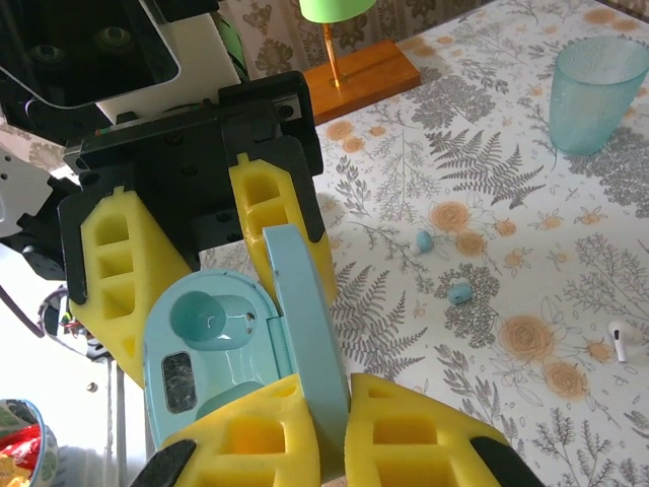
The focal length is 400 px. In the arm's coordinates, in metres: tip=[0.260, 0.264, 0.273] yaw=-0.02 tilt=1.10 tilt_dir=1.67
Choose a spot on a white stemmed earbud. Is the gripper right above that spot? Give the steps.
White stemmed earbud: at (618, 340)
Spot straight below the gripper: (332, 394)
Gap right in the image ≈ 0.177 m
Gap up in the image ≈ 0.095 m
Image right, in the arm's axes = (cos(yaw), sin(yaw)) = (cos(-0.02), sin(-0.02)) = (1.000, -0.020)
Image up, in the arm's axes = (-sin(yaw), cos(yaw)) = (0.020, 1.000)
Move = gap right × image right + gap up × image up = 0.177 × (1.000, -0.020) + 0.095 × (0.020, 1.000) = (0.179, 0.091) m
New position = tip + move = (0.260, 0.264) + (0.179, 0.091) = (0.439, 0.355) m
Distance to move = √(0.179² + 0.091²) = 0.201 m
Lined up (within 0.02 m)? 0.201 ≥ 0.02, so no
